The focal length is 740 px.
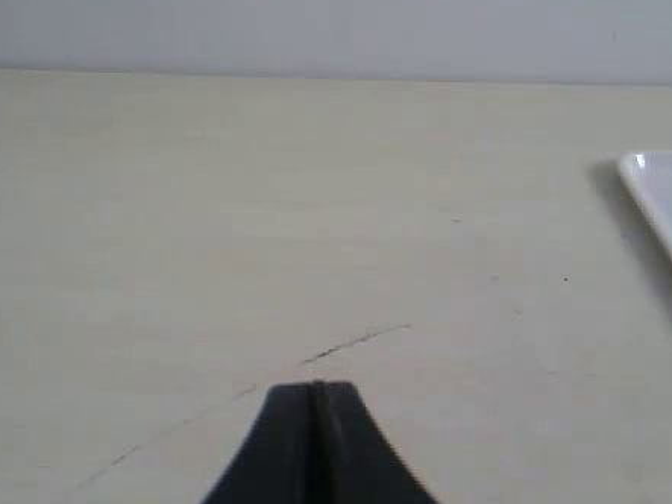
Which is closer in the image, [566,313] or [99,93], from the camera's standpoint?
[566,313]

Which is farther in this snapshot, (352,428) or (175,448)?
(175,448)

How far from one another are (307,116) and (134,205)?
0.18 metres

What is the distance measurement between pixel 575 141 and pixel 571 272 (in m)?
0.18

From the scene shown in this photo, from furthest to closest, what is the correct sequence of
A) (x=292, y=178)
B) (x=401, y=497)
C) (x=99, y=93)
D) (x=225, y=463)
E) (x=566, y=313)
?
1. (x=99, y=93)
2. (x=292, y=178)
3. (x=566, y=313)
4. (x=225, y=463)
5. (x=401, y=497)

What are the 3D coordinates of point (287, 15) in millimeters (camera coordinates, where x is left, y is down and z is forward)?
(41, -200, 631)

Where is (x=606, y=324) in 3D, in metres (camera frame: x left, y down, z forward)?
(-0.143, 0.038, 0.405)

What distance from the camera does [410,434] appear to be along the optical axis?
33.5cm

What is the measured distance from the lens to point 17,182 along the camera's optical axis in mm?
493

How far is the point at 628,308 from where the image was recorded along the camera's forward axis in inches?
16.38

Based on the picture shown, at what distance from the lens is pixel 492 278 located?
433 millimetres

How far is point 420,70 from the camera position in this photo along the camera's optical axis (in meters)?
0.67

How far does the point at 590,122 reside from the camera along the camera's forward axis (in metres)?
0.61

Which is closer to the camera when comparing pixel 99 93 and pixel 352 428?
pixel 352 428

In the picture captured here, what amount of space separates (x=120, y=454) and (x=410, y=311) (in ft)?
0.55

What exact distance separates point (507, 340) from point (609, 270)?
9.5 centimetres

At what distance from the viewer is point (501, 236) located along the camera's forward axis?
0.47 meters

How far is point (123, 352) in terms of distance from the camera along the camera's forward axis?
0.37 metres

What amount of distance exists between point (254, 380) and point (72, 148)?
0.893 feet

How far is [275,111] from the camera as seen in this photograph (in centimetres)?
60.4

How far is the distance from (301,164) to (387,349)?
197mm

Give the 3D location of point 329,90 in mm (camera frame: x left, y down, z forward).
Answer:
(5, -140, 642)

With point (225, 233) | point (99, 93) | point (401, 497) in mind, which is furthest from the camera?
point (99, 93)
